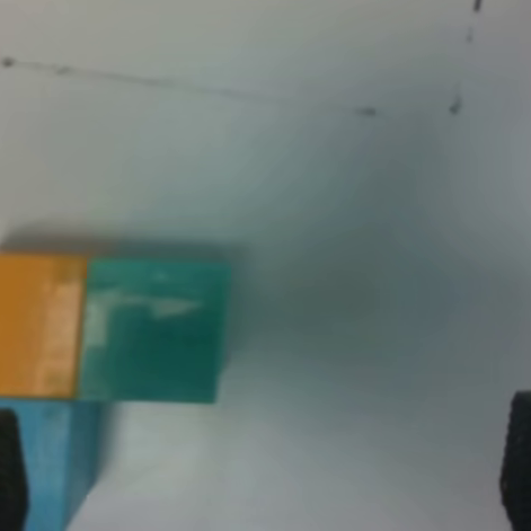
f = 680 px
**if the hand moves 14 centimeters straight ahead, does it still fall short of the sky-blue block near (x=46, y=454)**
no

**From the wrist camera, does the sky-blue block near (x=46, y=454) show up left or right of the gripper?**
left

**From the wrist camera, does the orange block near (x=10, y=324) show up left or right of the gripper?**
left

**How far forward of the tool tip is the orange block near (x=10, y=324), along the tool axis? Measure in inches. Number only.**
3.0

